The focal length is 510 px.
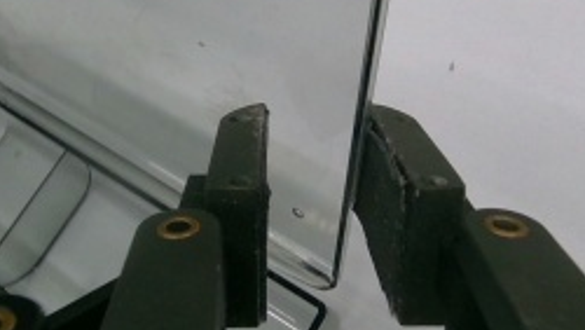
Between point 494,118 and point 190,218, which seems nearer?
point 190,218

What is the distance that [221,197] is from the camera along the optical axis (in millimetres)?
77

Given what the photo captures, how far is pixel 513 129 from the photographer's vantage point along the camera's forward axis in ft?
0.608

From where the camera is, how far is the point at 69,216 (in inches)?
8.38

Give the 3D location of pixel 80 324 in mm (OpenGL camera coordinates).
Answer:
(-27, -20, -66)

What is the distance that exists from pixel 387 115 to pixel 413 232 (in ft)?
0.088

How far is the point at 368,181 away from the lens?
97 millimetres

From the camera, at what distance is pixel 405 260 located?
80mm

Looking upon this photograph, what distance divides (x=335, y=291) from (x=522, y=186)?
7.4cm

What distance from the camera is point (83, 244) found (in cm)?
20.7

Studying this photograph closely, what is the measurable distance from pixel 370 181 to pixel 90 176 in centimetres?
15.7

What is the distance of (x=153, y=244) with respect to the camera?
6.9 cm

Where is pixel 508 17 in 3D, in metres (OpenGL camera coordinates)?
(0.087, 0.059, -0.202)

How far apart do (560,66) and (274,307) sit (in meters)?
0.138

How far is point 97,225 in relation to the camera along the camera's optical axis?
0.209 metres

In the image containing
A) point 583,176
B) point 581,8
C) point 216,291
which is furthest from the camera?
point 581,8

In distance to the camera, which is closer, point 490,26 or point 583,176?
point 583,176

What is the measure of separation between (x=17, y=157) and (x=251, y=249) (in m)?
0.193

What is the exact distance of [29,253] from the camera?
20.8 centimetres

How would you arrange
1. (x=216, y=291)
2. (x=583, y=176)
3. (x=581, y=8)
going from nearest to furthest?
(x=216, y=291) < (x=583, y=176) < (x=581, y=8)

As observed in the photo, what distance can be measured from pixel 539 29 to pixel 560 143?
49 mm

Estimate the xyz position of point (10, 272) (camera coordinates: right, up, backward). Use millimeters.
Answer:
(-112, -43, -202)
